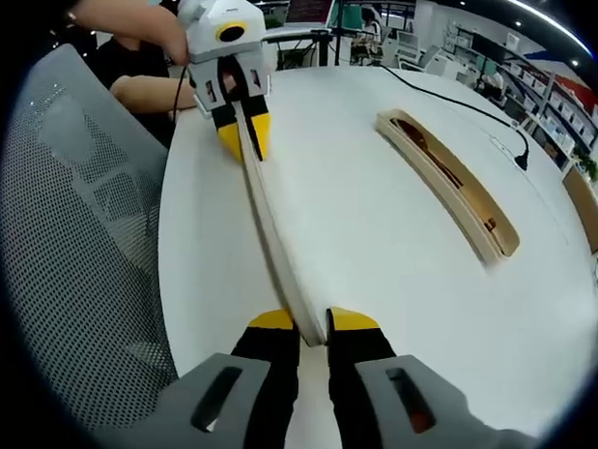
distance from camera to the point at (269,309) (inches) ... 5.0
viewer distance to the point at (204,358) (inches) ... 4.2
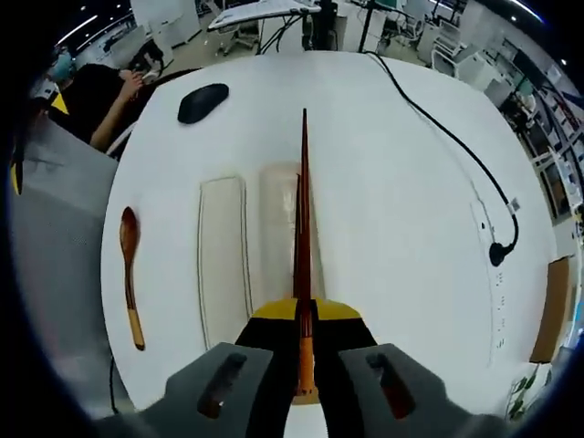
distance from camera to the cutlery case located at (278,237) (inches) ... 7.3
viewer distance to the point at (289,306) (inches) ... 3.7
